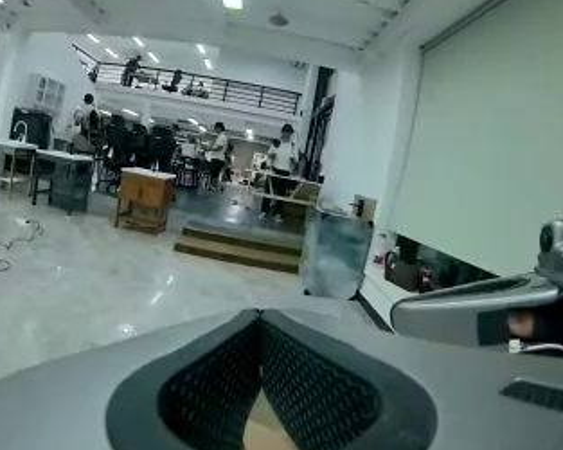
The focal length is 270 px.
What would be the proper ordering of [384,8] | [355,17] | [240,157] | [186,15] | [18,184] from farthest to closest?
1. [240,157]
2. [18,184]
3. [186,15]
4. [355,17]
5. [384,8]

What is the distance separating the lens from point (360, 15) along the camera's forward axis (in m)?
2.259

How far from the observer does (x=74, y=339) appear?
1.196m

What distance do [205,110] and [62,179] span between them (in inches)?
107.54

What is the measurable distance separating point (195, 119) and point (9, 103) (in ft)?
10.493

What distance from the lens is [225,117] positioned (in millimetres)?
4637

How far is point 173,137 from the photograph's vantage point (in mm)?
3625

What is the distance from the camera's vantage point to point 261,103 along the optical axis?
15.023 ft

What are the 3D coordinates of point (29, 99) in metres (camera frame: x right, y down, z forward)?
(-4.075, -1.880, 3.018)

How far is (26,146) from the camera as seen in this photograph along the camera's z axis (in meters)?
2.715

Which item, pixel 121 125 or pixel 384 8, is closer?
pixel 384 8

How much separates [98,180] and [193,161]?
1.717m

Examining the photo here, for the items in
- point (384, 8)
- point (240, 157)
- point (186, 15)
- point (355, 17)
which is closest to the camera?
point (384, 8)

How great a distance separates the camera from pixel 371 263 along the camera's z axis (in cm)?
253.9

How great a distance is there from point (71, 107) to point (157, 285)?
423.9cm

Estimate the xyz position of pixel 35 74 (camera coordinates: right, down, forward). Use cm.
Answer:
(-399.3, -229.7, 293.1)

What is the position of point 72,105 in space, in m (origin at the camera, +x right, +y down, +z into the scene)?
(-3.841, -2.093, 3.832)

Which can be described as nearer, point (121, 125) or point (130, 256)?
point (130, 256)

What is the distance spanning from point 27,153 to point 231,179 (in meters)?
3.419

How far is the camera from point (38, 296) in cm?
137.3

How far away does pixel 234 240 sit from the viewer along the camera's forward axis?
3233mm

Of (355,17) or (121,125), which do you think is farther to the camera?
(121,125)

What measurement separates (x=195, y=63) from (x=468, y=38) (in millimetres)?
4452
